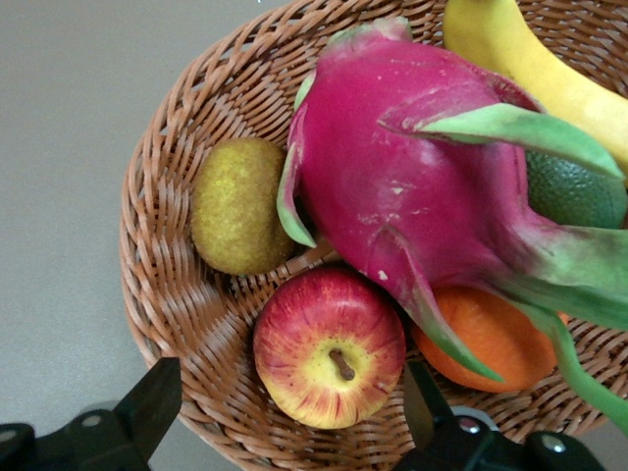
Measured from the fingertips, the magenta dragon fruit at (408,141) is 11.0 cm away.
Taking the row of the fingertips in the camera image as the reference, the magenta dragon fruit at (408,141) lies above it.
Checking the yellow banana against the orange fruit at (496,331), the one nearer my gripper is the orange fruit.
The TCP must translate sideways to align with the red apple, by 1.6 cm to the right.
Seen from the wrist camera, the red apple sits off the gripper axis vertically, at 1.9 cm up.
